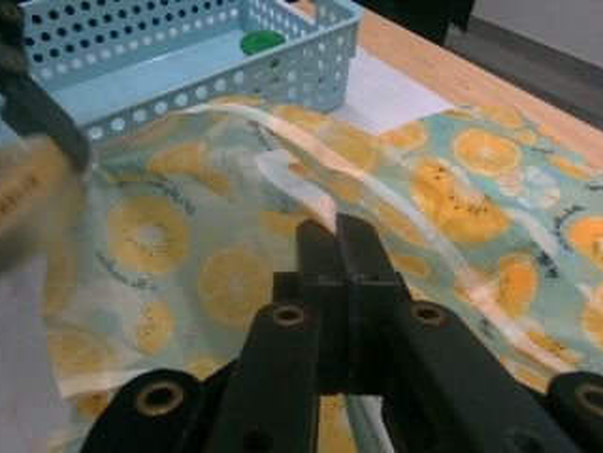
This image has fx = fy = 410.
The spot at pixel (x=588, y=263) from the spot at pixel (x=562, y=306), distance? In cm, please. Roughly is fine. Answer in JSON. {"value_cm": 4}
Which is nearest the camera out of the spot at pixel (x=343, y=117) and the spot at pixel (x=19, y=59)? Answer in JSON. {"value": "spot at pixel (x=19, y=59)"}
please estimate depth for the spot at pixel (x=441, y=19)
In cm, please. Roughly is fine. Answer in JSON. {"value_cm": 125}
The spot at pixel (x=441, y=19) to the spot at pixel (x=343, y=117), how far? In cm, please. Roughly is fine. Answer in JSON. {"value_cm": 110}
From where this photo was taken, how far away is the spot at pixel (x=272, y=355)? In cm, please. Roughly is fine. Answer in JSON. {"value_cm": 6}
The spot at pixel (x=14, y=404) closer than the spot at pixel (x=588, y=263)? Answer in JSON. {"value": true}
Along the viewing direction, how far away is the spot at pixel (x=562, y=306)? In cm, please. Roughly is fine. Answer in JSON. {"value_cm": 24}
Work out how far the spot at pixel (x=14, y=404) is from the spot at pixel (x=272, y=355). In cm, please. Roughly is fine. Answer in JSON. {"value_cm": 24}
